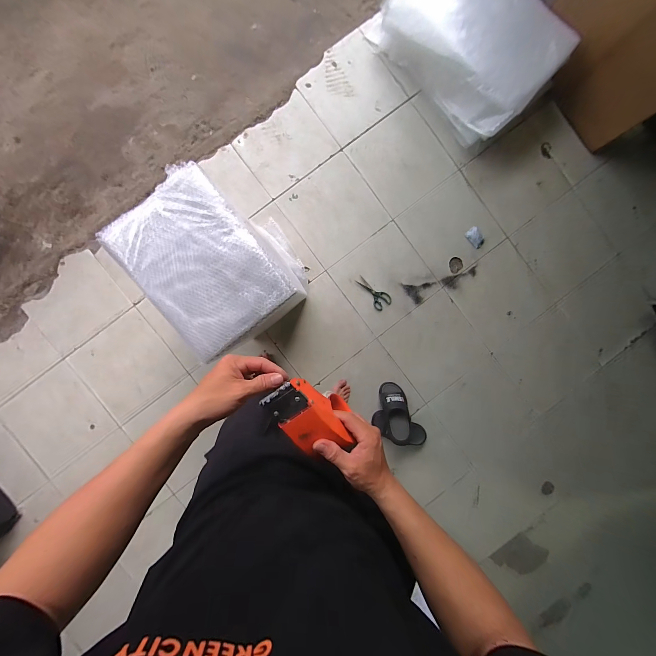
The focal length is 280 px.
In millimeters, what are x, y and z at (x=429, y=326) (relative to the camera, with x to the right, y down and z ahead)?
(490, -6, 1337)

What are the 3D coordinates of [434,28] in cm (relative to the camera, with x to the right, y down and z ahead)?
(42.1, -118.0, 109.7)

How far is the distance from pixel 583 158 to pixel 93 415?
8.400 feet

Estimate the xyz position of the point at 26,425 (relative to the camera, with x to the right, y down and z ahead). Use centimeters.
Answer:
(-139.5, 45.0, 128.7)

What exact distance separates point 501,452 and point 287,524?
1.395 meters

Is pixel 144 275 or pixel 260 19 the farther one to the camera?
pixel 260 19

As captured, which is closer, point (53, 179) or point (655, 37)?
point (655, 37)

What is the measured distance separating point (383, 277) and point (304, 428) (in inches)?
41.70

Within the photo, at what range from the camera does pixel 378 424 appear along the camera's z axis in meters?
1.308

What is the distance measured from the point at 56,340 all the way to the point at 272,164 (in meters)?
1.286

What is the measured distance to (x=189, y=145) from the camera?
1.346m

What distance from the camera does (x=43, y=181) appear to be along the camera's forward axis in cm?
132.4

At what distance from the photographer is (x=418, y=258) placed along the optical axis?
52.40 inches

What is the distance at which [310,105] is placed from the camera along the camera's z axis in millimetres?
1280

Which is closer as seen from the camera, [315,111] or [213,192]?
[213,192]

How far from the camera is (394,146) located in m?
1.298

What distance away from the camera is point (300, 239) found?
4.297 ft

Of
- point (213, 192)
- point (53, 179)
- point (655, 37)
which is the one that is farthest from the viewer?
point (53, 179)

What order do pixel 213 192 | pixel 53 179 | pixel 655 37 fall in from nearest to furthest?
pixel 213 192 → pixel 655 37 → pixel 53 179

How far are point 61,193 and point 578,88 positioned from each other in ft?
8.094

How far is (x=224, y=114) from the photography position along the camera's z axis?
1.331 m

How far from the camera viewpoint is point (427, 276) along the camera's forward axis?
133.4 cm

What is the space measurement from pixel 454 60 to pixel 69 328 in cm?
201.7
